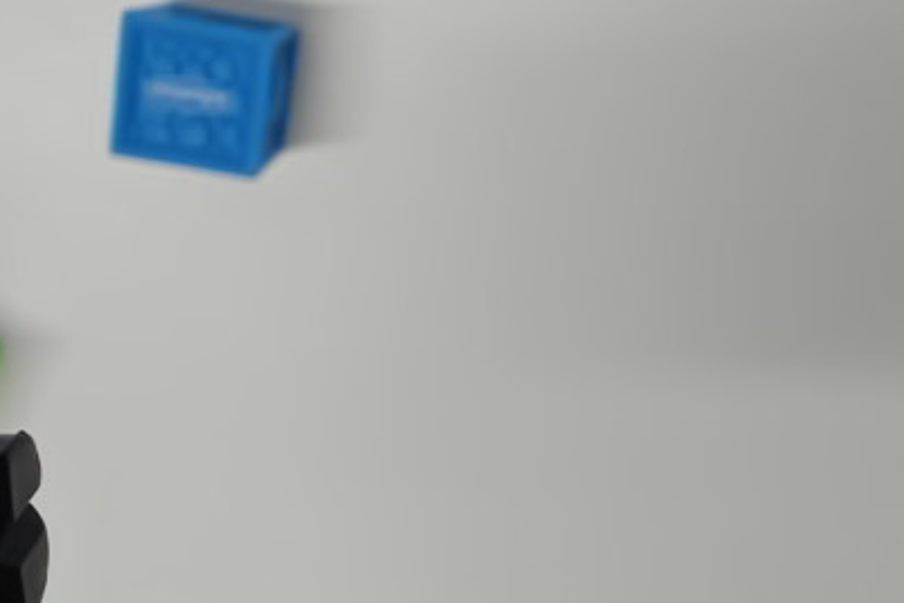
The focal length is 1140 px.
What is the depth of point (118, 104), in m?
0.416
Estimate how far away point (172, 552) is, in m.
0.502
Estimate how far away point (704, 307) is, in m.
0.479
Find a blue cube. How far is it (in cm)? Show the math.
Pixel: (208, 77)
Endpoints: (191, 166), (214, 12)
Apparent span = sqrt((214 - 191)**2 + (166 - 12)**2) = 156 px
Physical span ~ 5.7 cm
Distance = focal length * physical span / apparent span = 1140 * 5.7 / 156 = 41.7 cm
